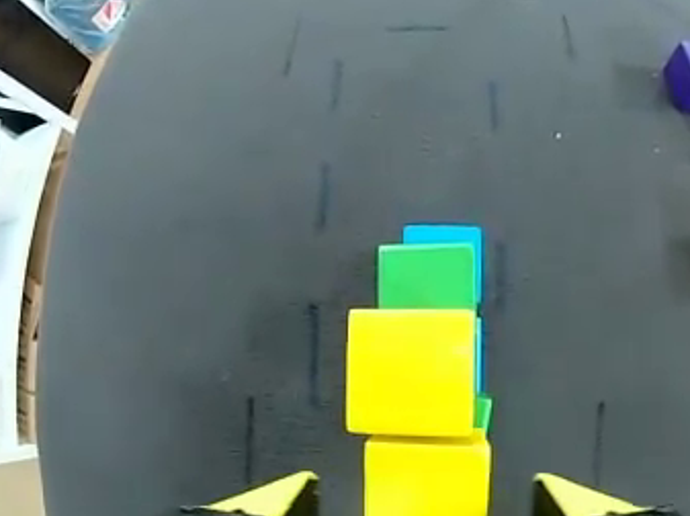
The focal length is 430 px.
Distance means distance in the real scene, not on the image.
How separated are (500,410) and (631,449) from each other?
0.066m

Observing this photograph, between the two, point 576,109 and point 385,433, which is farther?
point 576,109

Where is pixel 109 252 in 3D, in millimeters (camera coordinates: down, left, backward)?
(-8, 149, -244)

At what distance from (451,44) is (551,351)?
0.174 metres

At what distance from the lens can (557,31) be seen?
0.206 metres

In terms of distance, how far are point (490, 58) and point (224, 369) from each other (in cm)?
21.5

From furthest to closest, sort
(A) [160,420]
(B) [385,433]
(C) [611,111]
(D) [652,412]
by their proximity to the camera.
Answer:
(A) [160,420]
(C) [611,111]
(D) [652,412]
(B) [385,433]

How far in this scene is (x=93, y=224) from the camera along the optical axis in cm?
25.4

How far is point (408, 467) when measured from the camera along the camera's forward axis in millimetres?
91

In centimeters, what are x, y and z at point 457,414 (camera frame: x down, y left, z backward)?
(3.6, -2.5, -9.2)

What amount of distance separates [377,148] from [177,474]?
0.200 m

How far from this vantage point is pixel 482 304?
18.1 centimetres

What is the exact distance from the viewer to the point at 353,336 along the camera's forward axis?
0.103 m

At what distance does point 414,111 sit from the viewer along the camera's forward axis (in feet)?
0.698

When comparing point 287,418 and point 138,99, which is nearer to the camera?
point 287,418

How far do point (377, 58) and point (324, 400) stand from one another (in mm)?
184

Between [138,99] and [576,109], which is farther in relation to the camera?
[138,99]

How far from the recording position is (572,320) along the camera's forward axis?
169 millimetres

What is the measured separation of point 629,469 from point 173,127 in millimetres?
316

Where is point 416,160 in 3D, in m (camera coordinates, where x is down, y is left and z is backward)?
(-0.048, -0.034, -0.205)

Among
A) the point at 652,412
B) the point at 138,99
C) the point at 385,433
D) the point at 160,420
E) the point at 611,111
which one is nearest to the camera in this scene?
the point at 385,433

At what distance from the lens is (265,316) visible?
8.11 inches

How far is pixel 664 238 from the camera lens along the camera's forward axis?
0.165 metres
